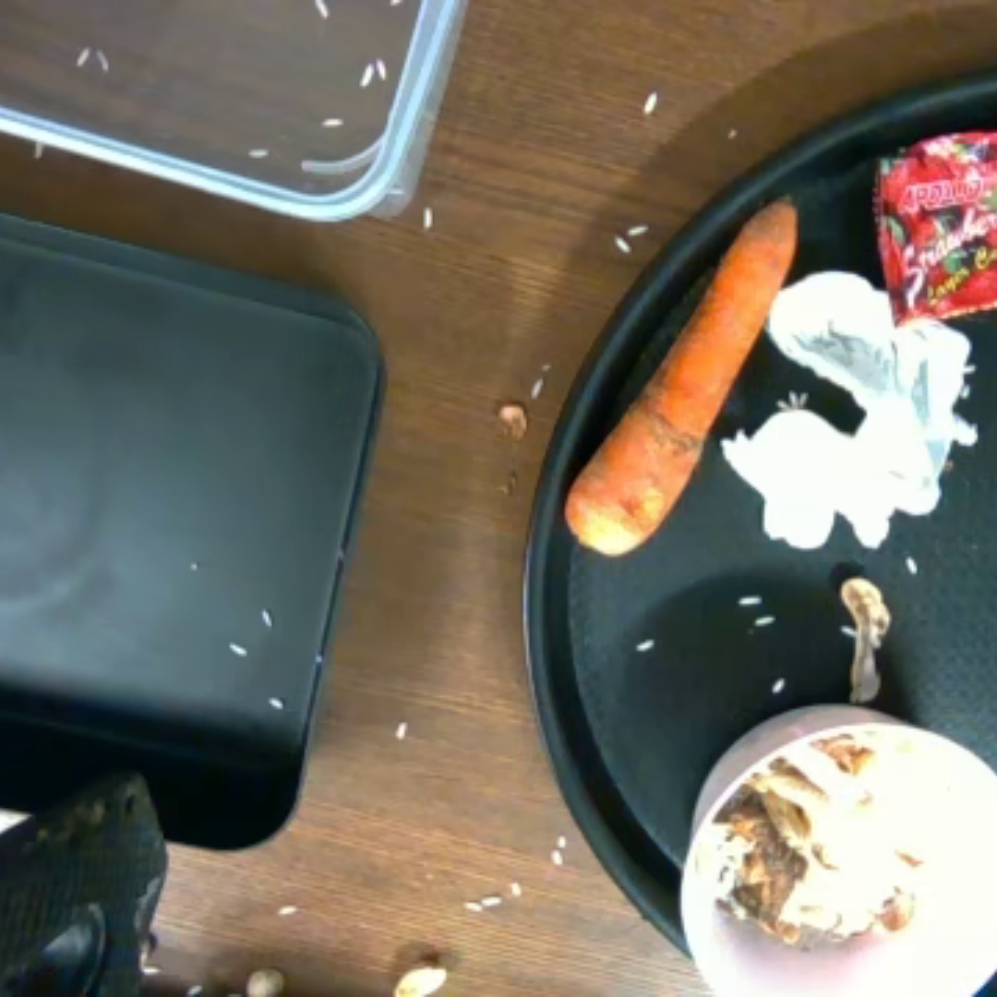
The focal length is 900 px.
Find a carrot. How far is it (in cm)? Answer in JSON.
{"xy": [679, 386], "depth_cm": 29.0}
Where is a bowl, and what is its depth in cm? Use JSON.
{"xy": [851, 848], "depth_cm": 32.7}
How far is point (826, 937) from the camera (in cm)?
33.3
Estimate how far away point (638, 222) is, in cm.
30.7
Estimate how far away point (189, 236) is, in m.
0.301
